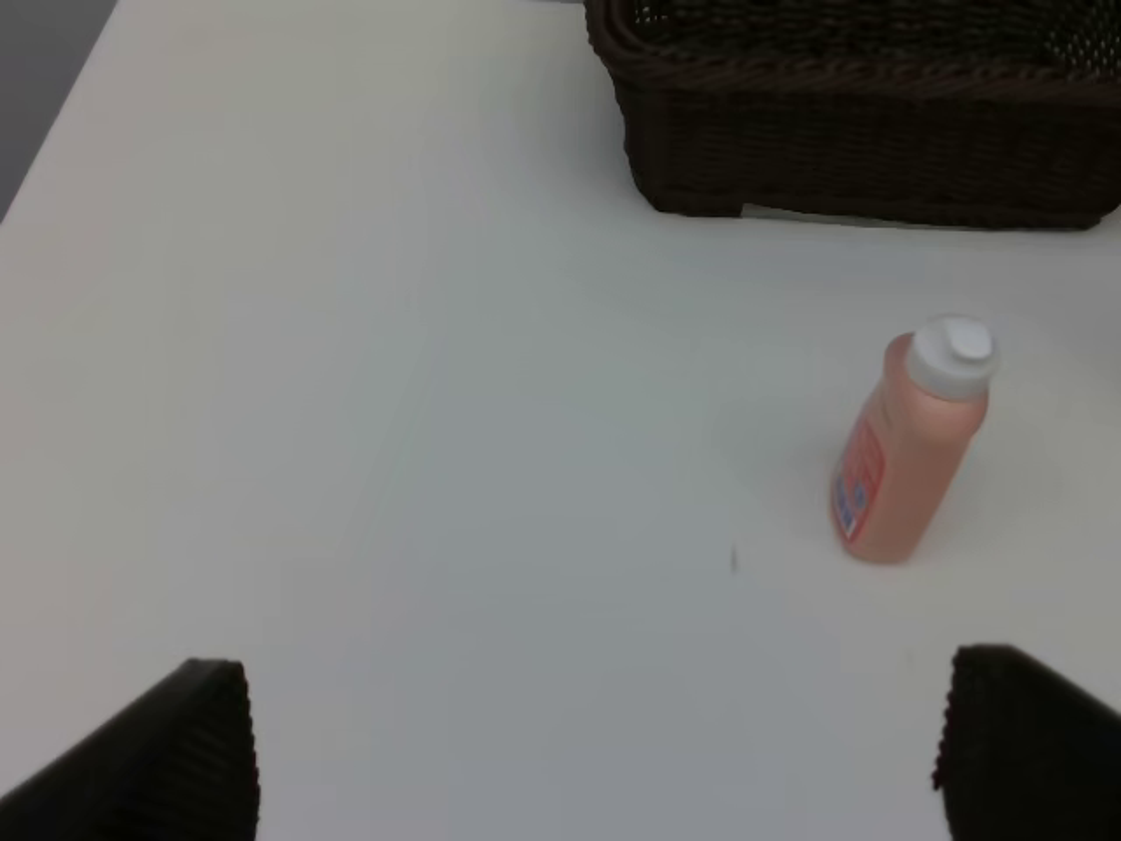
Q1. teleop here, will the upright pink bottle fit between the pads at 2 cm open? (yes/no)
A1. No

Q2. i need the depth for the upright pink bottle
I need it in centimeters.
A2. 35.3 cm

